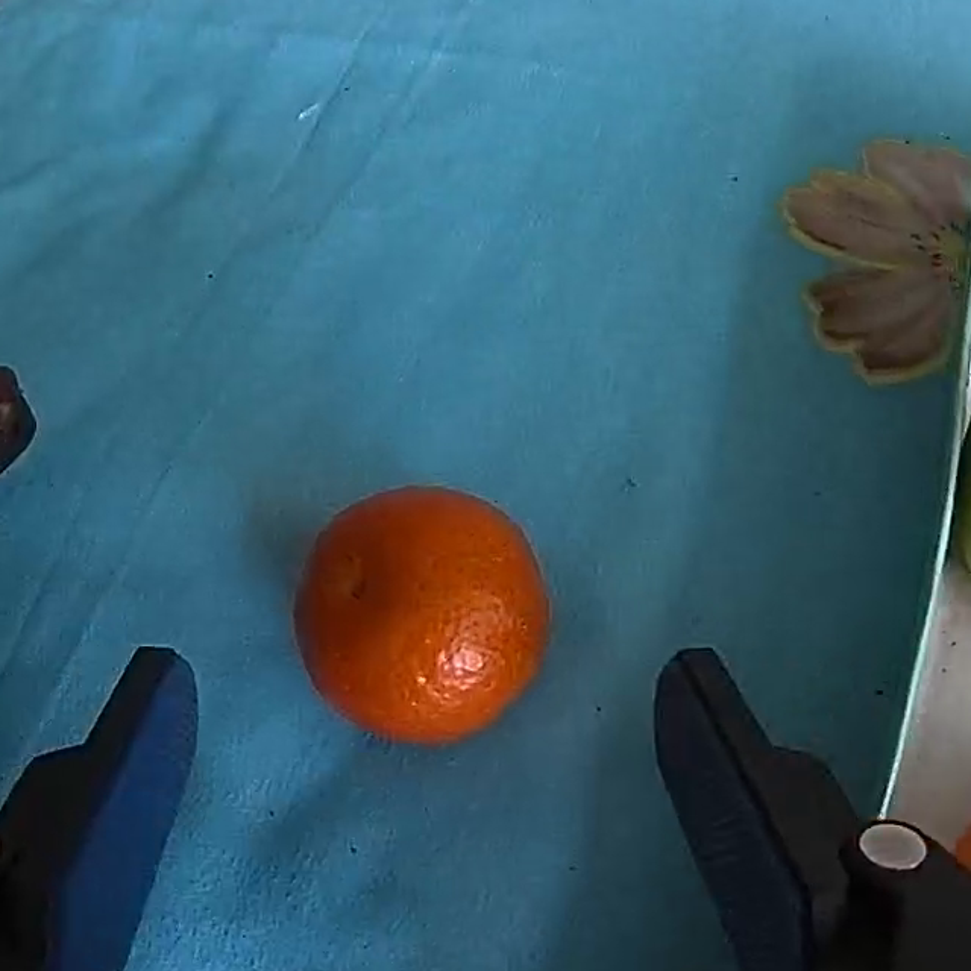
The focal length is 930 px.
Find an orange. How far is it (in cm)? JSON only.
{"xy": [425, 600], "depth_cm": 12.6}
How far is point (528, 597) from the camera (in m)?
0.13
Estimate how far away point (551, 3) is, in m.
0.23
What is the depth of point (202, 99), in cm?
24.0
